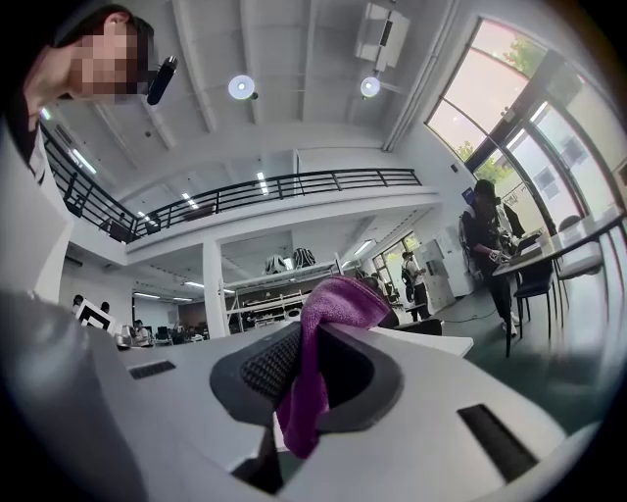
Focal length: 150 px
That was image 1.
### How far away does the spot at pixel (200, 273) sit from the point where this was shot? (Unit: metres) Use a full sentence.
Judging by eye, the spot at pixel (200, 273) is 3.99 meters from the camera.

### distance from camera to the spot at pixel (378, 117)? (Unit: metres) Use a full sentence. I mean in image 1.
The camera sees the spot at pixel (378, 117) at a depth of 3.77 meters.

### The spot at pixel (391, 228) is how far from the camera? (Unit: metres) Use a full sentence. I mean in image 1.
The picture puts the spot at pixel (391, 228) at a depth of 4.62 meters.

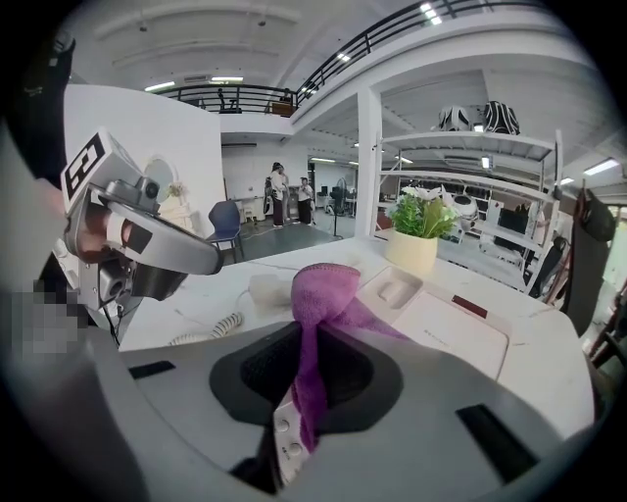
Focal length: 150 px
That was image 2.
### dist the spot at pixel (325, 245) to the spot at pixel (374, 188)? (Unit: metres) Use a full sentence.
Going straight from the spot at pixel (325, 245) to the spot at pixel (374, 188) covers 1.83 meters.

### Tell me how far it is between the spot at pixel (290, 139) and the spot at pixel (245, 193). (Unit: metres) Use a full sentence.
Measured point to point, the spot at pixel (290, 139) and the spot at pixel (245, 193) are 2.07 meters apart.

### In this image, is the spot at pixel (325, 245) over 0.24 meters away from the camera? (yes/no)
Yes

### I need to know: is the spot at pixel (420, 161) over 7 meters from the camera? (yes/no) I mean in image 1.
No

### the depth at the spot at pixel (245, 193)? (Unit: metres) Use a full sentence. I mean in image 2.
From the lens, the spot at pixel (245, 193) is about 4.08 meters away.

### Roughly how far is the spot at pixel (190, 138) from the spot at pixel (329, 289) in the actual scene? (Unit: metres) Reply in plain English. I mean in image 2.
Straight-line distance, the spot at pixel (190, 138) to the spot at pixel (329, 289): 2.49 meters.

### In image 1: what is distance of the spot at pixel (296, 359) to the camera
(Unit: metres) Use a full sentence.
The distance between the lens and the spot at pixel (296, 359) is 0.09 meters.

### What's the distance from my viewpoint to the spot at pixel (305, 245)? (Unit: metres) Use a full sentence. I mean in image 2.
The distance from the camera to the spot at pixel (305, 245) is 2.71 meters.

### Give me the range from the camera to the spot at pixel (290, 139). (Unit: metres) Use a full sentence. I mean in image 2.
The estimated depth of the spot at pixel (290, 139) from the camera is 3.72 meters.

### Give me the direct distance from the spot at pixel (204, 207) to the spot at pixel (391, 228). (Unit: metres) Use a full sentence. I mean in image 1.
The vector from the spot at pixel (204, 207) to the spot at pixel (391, 228) has a length of 5.36 meters.

